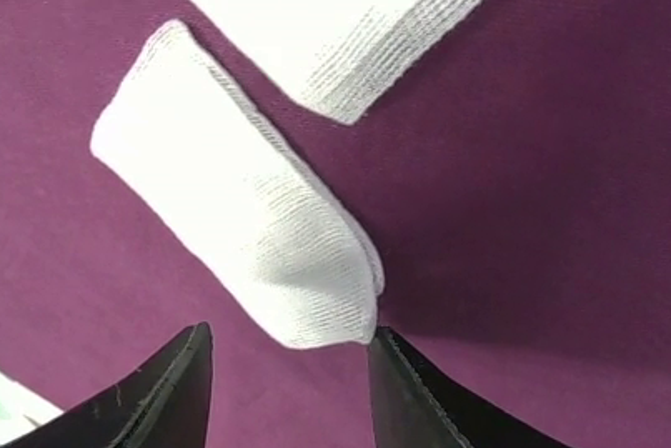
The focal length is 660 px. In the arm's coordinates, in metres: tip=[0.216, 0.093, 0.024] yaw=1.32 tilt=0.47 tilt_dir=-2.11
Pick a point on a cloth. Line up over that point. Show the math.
Cloth: pixel (178, 132)
Going straight down, the gripper lands at: (308, 311)
Offset right in the image ≈ -0.030 m
Offset up in the image ≈ 0.042 m
Image right, in the arm's axes = (cos(yaw), sin(yaw)) = (cos(1.32), sin(1.32)) = (0.248, 0.969)
Image up, in the arm's axes = (-sin(yaw), cos(yaw)) = (-0.969, 0.248)
Move = offset right × image right + offset up × image up = -0.030 × (0.248, 0.969) + 0.042 × (-0.969, 0.248) = (-0.048, -0.019) m
Goal = tip + move = (0.216, 0.093) + (-0.048, -0.019) = (0.168, 0.074) m
Distance to move = √((-0.048)² + (-0.019)²) = 0.052 m
Lined up already (within 0.02 m)? 0.052 ≥ 0.02, so no
